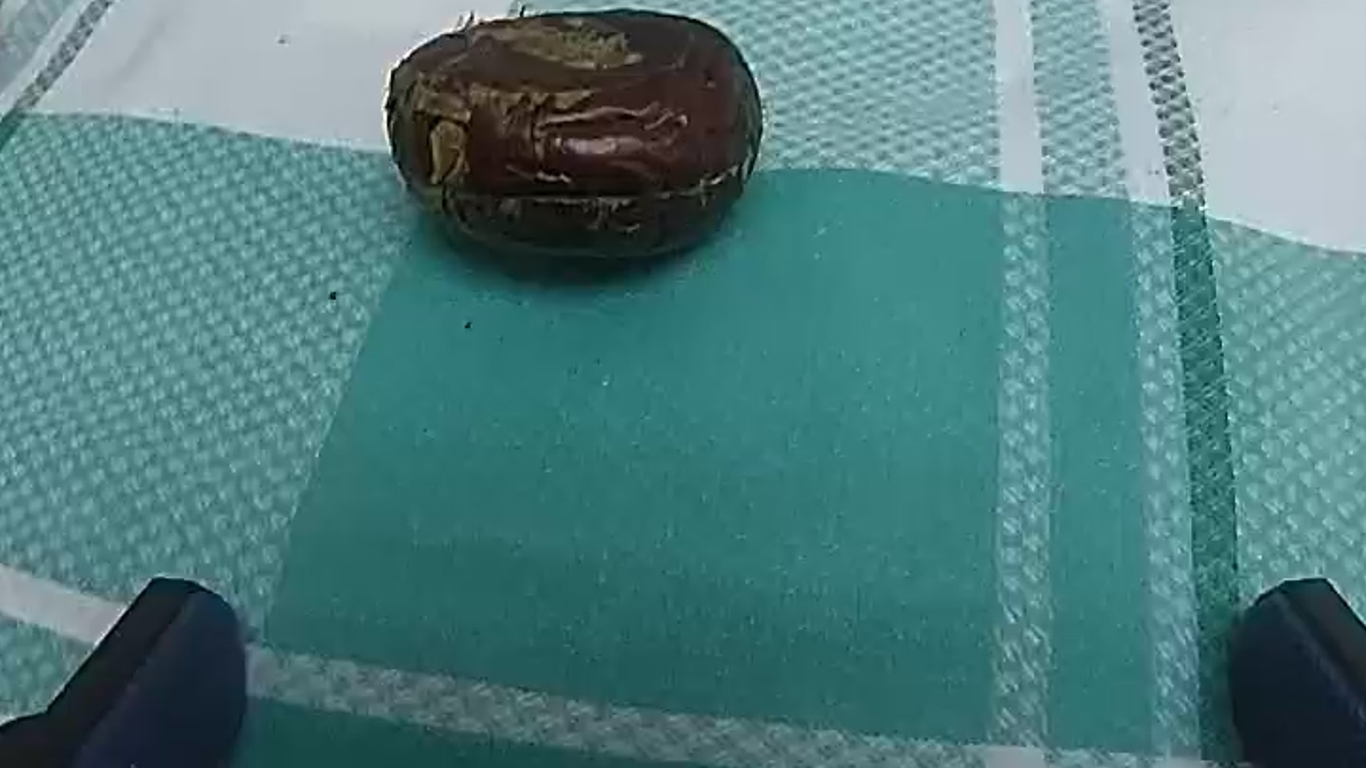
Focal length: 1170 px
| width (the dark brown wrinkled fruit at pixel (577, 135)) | 0.043 m |
